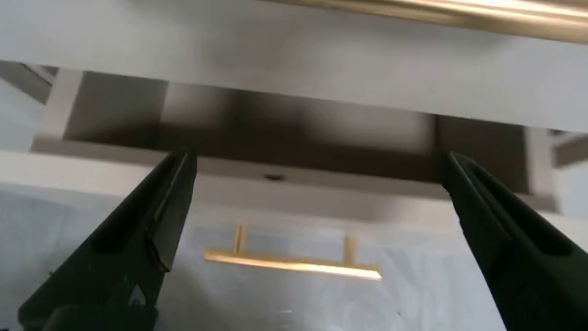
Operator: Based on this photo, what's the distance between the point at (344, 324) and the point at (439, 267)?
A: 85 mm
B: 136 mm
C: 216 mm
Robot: C
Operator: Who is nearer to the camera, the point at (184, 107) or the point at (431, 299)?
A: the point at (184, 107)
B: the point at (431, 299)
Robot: A
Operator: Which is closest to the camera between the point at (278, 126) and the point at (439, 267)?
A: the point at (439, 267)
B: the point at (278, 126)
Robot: B
